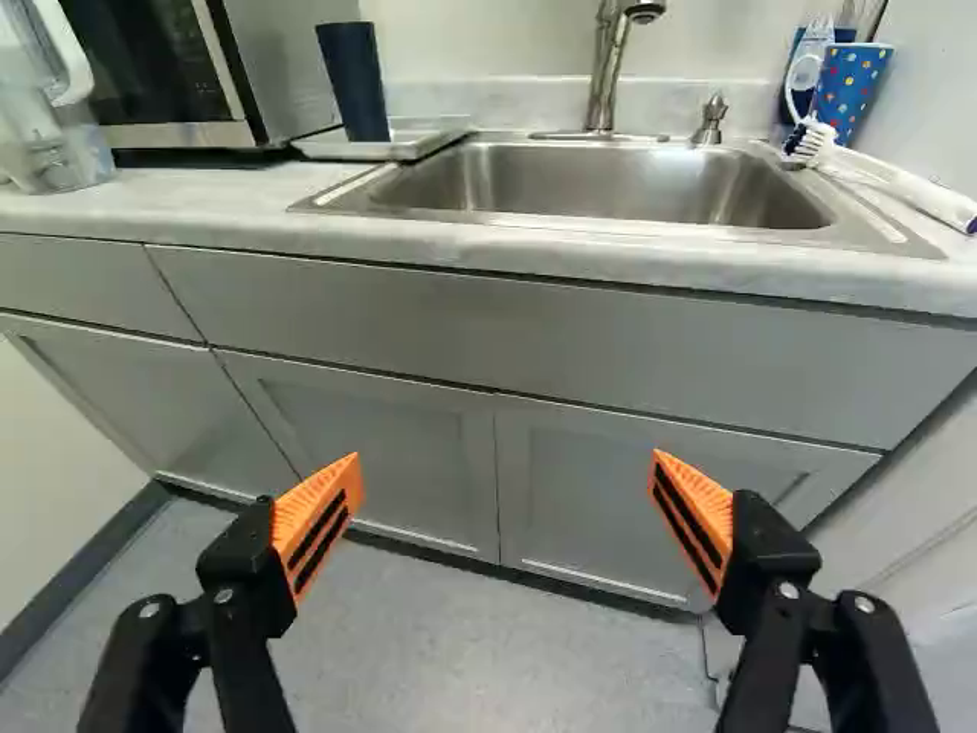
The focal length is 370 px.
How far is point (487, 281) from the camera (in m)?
0.369
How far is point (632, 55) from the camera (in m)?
0.688
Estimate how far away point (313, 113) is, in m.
0.622
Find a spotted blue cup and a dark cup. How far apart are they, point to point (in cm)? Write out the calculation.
Spotted blue cup: at (852, 69), depth ≈ 50.1 cm
Dark cup: at (347, 45), depth ≈ 52.7 cm
Offset across the image ≈ 73.6 cm
Depth offset = 52.7 − 50.1 = 2.6 cm
Total distance = √(offset across the image² + depth offset²) = √(73.6² + 2.6²) = 73.6 cm
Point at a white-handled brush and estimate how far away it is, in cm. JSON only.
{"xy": [809, 145], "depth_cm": 47.2}
